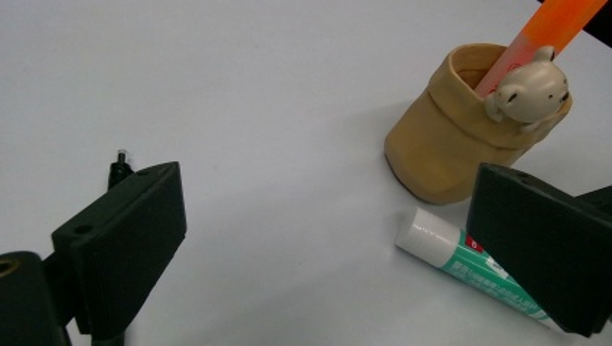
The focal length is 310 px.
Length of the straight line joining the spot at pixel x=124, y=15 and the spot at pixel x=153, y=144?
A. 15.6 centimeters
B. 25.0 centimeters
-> A.
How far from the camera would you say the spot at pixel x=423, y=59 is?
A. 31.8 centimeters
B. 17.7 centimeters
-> A.
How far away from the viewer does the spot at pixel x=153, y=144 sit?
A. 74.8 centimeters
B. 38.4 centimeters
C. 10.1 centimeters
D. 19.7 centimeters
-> D.
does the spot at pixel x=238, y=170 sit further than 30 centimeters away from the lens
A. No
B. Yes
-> A.
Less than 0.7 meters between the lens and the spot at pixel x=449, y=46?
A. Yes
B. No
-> A.
